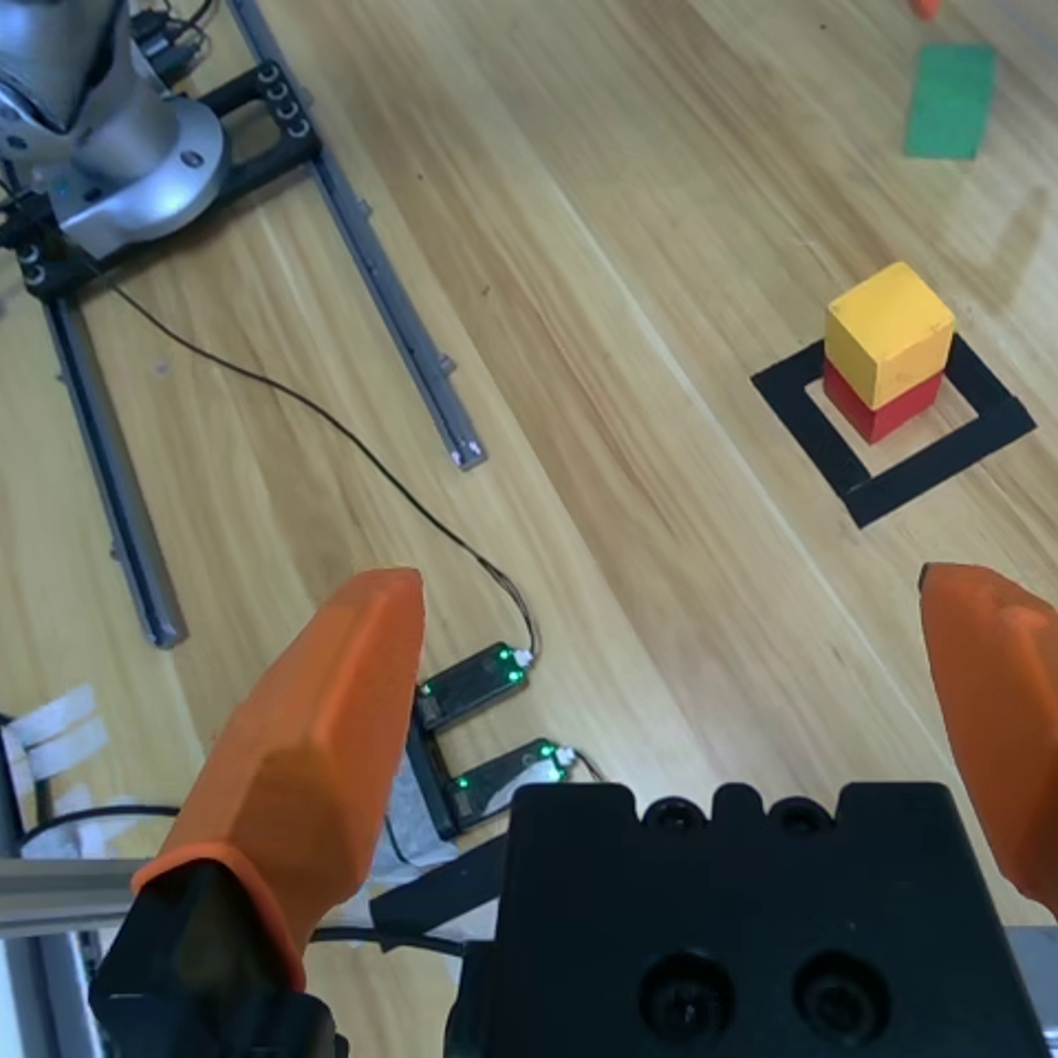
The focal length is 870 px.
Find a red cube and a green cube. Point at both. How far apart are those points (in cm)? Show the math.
Red cube: at (900, 413), depth ≈ 41.8 cm
Green cube: at (951, 102), depth ≈ 44.8 cm
Difference across the image ≈ 17.2 cm
Depth difference = 44.8 − 41.8 = 3.0 cm
Straight-line distance = √(difference across the image² + depth difference²) = √(17.2² + 3.0²) = 17.5 cm
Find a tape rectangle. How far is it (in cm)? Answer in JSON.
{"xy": [893, 499], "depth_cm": 42.3}
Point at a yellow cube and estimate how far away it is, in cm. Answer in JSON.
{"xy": [889, 327], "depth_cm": 36.5}
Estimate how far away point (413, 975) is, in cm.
38.6
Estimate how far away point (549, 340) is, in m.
0.488
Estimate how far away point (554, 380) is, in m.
0.479
